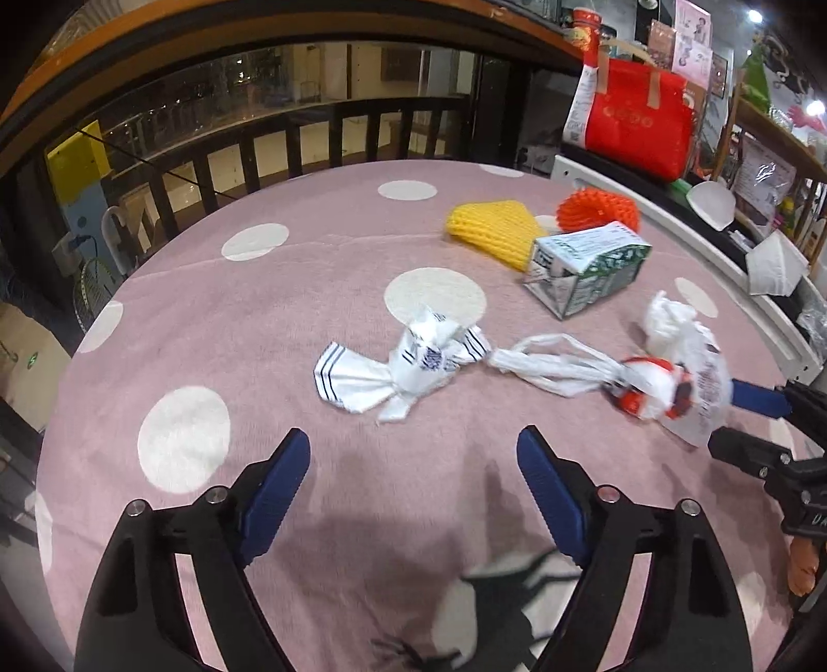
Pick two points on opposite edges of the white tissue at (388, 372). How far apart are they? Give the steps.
True size ≈ 9.2 cm
Endpoints: (322, 398), (483, 337)
Apparent size = sqrt((483 - 322)^2 + (398 - 337)^2) = 172 px
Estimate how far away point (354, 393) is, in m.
0.158
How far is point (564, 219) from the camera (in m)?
0.272
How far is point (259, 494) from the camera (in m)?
0.074
